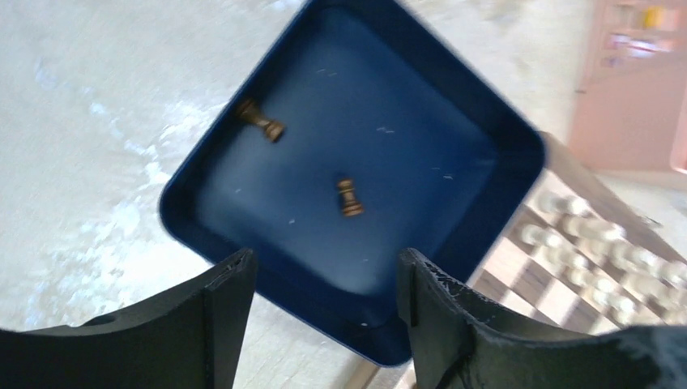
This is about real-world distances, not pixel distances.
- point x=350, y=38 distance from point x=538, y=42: 158 mm
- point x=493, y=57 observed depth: 274 mm
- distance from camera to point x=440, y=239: 277 mm
